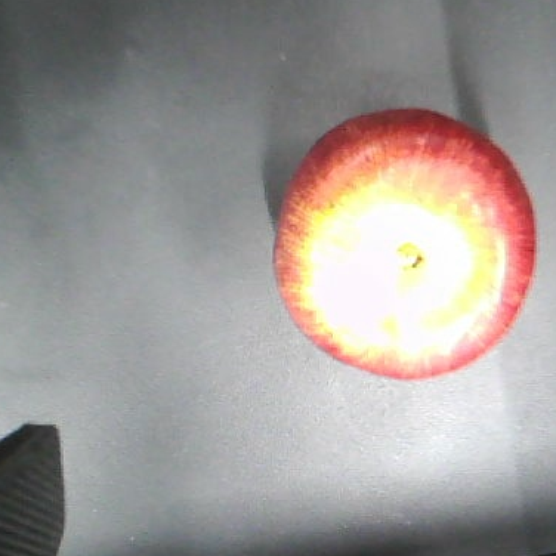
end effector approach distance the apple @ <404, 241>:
0.077m
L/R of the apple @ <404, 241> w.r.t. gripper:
Right
